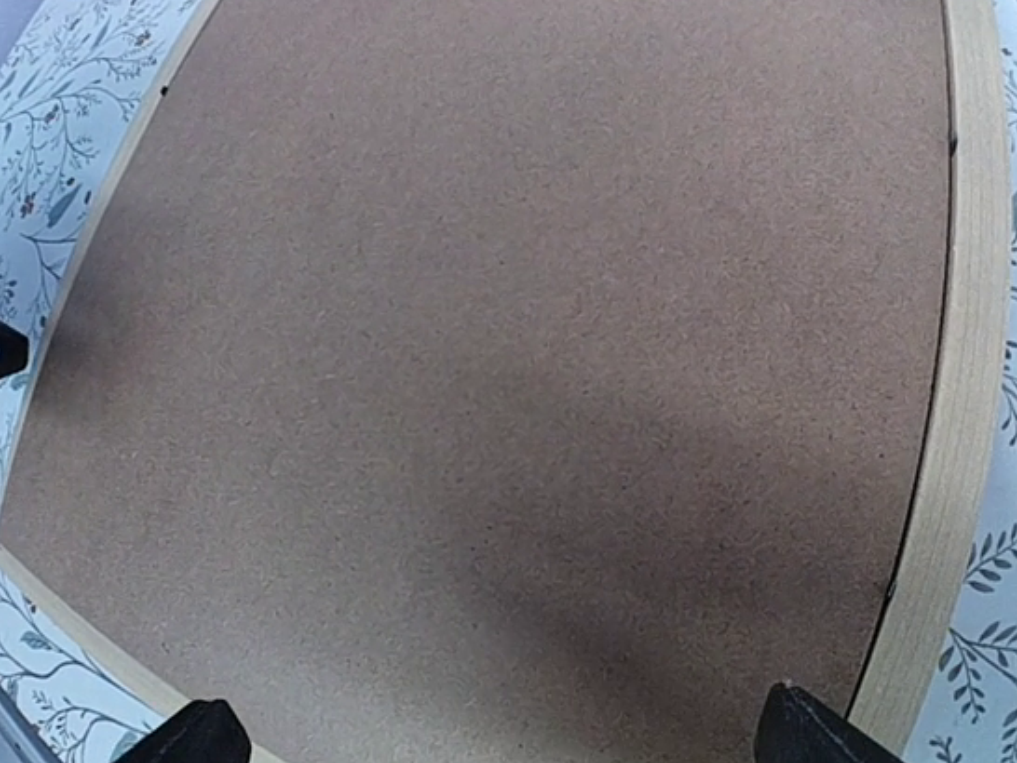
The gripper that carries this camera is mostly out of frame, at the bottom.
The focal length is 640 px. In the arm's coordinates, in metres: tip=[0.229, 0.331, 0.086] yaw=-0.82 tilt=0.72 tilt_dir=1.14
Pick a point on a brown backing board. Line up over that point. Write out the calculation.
Brown backing board: pixel (474, 428)
Spot straight below the gripper: (569, 675)
Offset right in the picture ≈ -0.023 m
Offset up in the picture ≈ 0.064 m
Picture right, in the arm's axes = (cos(yaw), sin(yaw)) = (cos(-0.82), sin(-0.82)) = (0.682, -0.731)
Picture up, in the arm's axes = (-sin(yaw), cos(yaw)) = (0.731, 0.682)
Move = offset right · picture right + offset up · picture up = -0.023 · (0.682, -0.731) + 0.064 · (0.731, 0.682) = (0.031, 0.060) m
Goal = tip + move = (0.229, 0.331) + (0.031, 0.060) = (0.260, 0.391) m
Length of the move = √(0.031² + 0.060²) = 0.068 m
Already lined up (within 0.02 m)? 0.068 ≥ 0.02, so no
